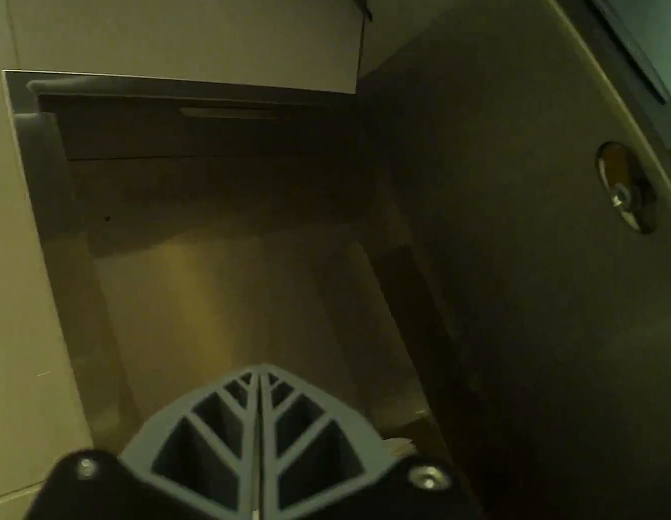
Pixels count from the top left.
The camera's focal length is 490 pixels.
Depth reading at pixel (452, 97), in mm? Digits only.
356
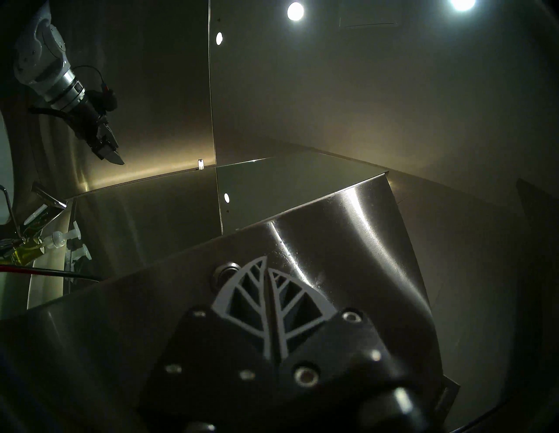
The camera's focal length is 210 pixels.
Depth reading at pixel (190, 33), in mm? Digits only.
913
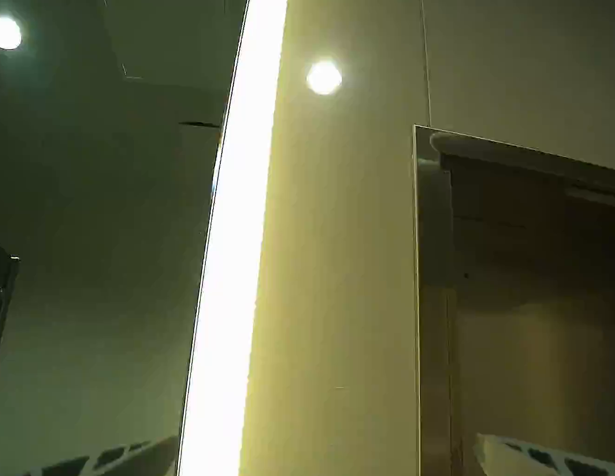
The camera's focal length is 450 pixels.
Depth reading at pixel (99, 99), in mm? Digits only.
2046
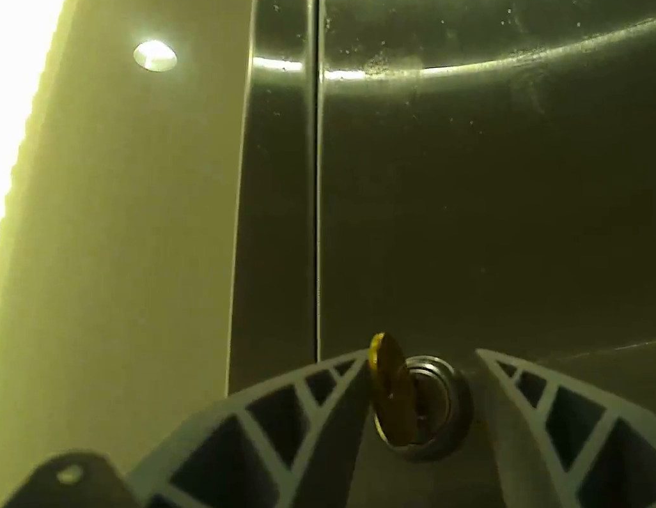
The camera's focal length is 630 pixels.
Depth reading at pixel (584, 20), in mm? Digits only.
148
